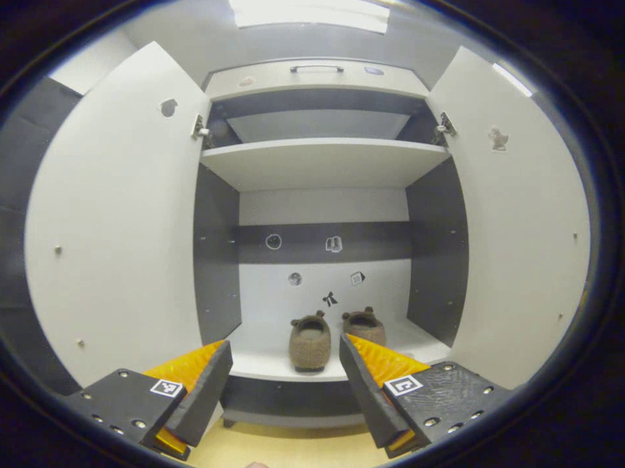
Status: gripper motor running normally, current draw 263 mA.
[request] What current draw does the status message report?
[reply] 263 mA
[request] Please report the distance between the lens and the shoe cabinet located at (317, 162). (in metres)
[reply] approximately 0.396 meters
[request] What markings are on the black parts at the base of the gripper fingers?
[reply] Each one has a square black and white printed marker on it.
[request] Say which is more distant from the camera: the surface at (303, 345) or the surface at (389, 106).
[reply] the surface at (389, 106)
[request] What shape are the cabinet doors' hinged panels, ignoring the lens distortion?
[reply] They look like flat rectangular panels.
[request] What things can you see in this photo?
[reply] There is an open white and dark grey cabinet with a pair of brown slippers inside, stickers on its surfaces, and two gripper fingers in front.
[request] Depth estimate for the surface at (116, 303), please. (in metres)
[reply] approximately 0.132 meters
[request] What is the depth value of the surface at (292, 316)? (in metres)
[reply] approximately 0.531 meters
